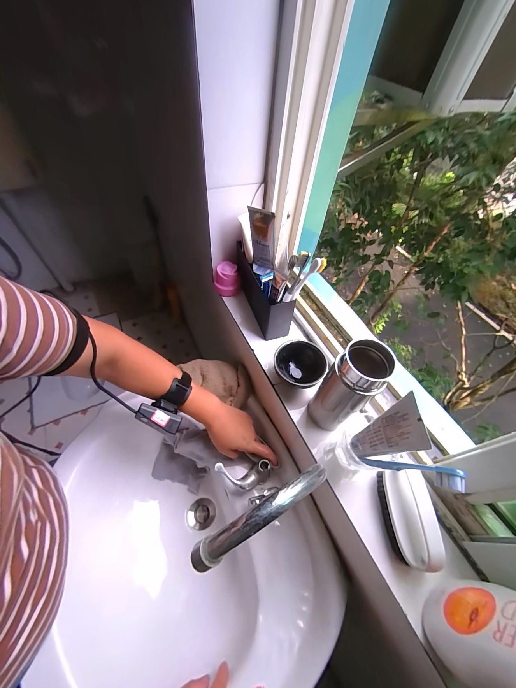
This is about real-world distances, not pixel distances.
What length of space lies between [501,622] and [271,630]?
0.319 metres

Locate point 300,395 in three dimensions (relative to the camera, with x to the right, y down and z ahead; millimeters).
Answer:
(74, 90, 447)

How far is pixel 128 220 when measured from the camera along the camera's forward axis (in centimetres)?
118.6

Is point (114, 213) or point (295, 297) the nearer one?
point (295, 297)

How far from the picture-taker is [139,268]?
136.8cm

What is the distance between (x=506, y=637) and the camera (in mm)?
214

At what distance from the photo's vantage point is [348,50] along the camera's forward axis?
39.0cm

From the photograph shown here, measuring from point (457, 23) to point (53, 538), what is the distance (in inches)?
40.85

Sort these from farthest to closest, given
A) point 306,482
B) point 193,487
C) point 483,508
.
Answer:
point 193,487, point 483,508, point 306,482

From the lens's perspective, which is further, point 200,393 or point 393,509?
point 200,393

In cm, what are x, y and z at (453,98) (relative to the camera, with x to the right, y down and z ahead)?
(37.3, -46.8, 49.4)

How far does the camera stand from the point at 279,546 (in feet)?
1.494

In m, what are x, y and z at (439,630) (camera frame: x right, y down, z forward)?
(0.192, 0.303, 0.273)

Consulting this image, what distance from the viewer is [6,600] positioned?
0.845 ft

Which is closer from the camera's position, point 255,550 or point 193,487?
point 255,550

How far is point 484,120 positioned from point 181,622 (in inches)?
88.41

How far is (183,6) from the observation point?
32.8 centimetres

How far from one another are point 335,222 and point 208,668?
81.76 inches

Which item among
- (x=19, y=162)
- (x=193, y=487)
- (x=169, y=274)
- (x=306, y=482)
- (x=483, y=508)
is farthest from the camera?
(x=169, y=274)

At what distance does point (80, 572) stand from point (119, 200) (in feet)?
4.094

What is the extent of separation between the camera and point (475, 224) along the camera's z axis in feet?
5.400

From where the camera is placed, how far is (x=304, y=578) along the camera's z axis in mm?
426

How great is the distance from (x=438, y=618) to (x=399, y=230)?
95.56 inches
